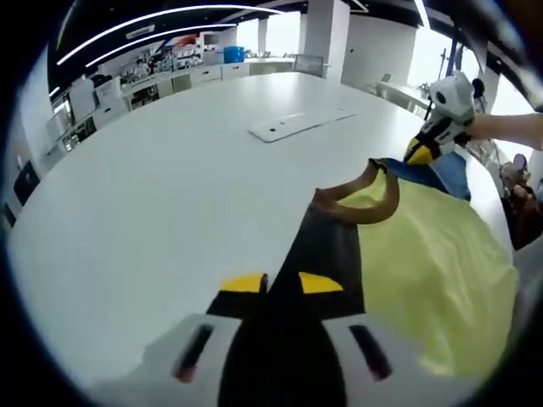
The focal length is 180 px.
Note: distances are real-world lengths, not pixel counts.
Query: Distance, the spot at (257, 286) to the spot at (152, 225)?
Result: Around 13.0 cm
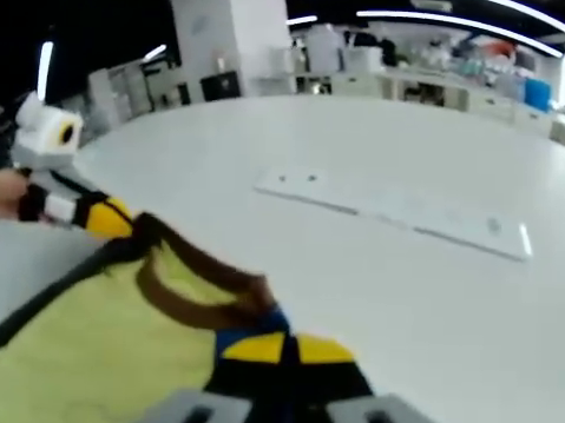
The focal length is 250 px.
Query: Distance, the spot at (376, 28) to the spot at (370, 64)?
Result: Around 430.6 cm
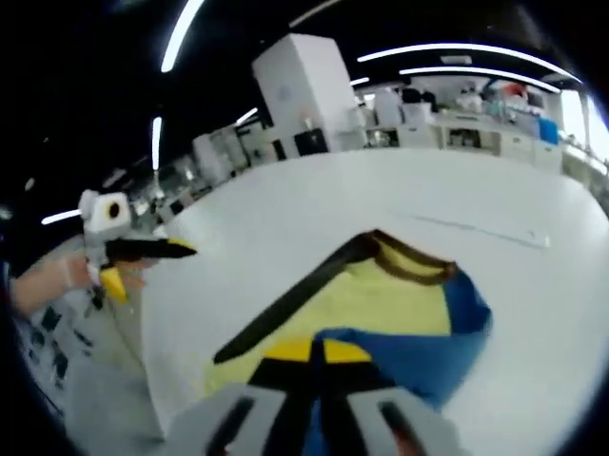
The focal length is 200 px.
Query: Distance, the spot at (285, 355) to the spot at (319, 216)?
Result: Around 40.4 cm
